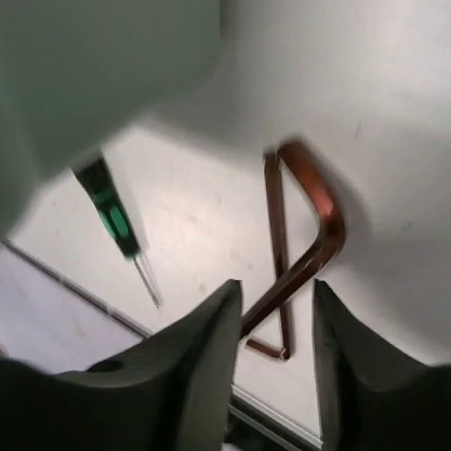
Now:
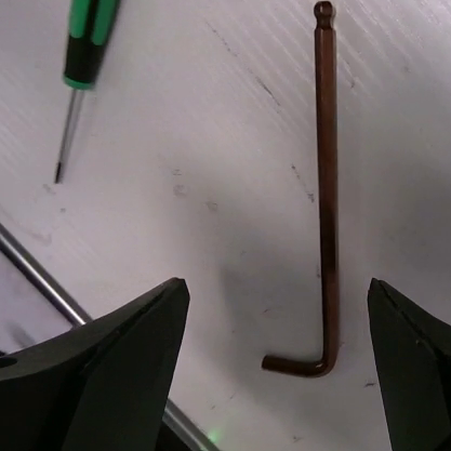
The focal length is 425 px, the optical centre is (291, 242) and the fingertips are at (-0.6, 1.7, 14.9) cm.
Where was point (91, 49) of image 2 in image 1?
[126, 240]
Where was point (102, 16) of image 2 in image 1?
[118, 223]
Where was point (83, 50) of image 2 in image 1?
[123, 241]
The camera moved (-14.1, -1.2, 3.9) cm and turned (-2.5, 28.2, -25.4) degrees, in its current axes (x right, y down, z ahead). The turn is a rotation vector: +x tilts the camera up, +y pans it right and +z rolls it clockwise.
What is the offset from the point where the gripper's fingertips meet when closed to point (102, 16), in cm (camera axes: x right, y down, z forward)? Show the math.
In image 1: (118, 223)
Lens distortion: small
Without the rotation = (118, 223) rotated by (2.5, -28.2, 25.4) degrees = (-167, 29)
Shift in x = -167 - 102 = -269 px
Pixels from centre = -167 - 291 = -458 px
Depth = (focal length * move right - pixels from centre * move ahead) / shift = (425 * (-14.1) - (-458) * 3.9) / (-269) = (-5992.5 - (-1786.2)) / (-269) = -4206.3 / (-269) = 15.6 cm
Right of the camera = (x - centre x) * depth / focal length = (102 - 291) * 15.6 / 425 = -6.9 cm
Down from the camera = (y - centre y) * depth / focal length = (16 - 242) * 15.6 / 425 = -8.3 cm
Offset = (right, down, depth) - fingertips = (-6.9, -8.3, 15.6) - (-0.6, 1.7, 14.9) = (-6.3, -10.0, 0.7) cm
Between the fingers? no
